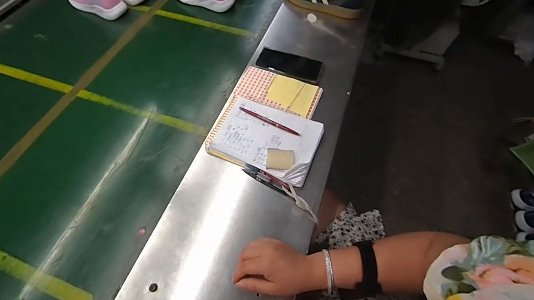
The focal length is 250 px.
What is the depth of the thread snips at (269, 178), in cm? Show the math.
Opposite edges: (244, 167), (289, 191)
Real span: about 9.9 cm
Apparent span = sqrt((289 - 244)^2 + (191 - 167)^2) = 51 px
Distance = focal length * real span / apparent span = 250 * 9.9 / 51 = 48.5 cm
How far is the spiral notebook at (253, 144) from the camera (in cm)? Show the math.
Opposite edges: (222, 122), (313, 156)
Real span: about 20.5 cm
Apparent span = sqrt((313 - 222)^2 + (156 - 122)^2) = 97 px
Distance = focal length * real span / apparent span = 250 * 20.5 / 97 = 52.8 cm
